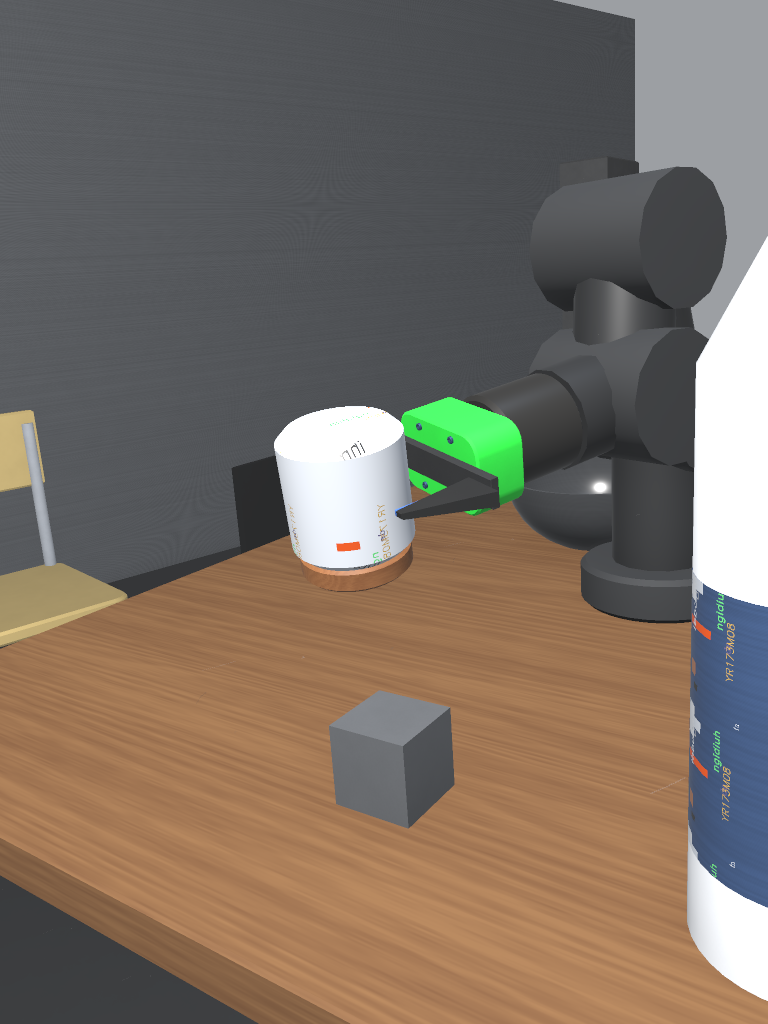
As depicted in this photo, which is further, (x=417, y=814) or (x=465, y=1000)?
(x=417, y=814)

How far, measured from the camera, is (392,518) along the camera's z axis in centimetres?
52.6

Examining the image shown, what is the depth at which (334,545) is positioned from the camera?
52.2cm

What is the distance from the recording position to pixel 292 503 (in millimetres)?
525

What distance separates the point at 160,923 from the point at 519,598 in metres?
0.437

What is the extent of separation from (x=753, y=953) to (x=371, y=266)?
4.149 m

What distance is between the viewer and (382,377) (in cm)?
440.1

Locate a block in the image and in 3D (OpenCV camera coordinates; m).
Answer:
(392,757), at (0.004, 0.123, 0.448)

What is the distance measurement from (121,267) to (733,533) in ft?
11.399

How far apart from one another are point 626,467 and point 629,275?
6.20 inches

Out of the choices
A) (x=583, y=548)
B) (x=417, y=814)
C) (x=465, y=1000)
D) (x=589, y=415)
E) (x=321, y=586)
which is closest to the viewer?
(x=465, y=1000)

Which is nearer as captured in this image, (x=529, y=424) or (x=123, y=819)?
(x=123, y=819)

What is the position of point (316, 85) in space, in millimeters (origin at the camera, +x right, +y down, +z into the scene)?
(-295, -1865, 3913)

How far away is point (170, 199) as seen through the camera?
3542mm

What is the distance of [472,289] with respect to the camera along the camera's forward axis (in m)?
4.727

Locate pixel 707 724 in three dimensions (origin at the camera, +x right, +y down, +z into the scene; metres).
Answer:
(0.120, 0.079, 0.333)

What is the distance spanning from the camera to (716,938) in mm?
347

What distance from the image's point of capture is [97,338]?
11.241ft
